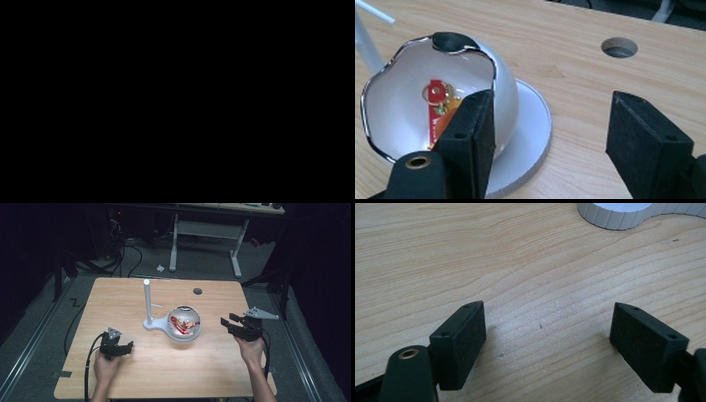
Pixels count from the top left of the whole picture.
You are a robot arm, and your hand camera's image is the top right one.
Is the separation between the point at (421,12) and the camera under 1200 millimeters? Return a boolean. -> True
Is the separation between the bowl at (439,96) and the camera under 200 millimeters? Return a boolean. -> False
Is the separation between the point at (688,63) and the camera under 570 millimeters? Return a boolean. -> True
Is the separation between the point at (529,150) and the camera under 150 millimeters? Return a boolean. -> False
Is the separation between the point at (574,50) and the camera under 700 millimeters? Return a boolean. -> True
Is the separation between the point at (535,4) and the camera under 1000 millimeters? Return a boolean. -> True
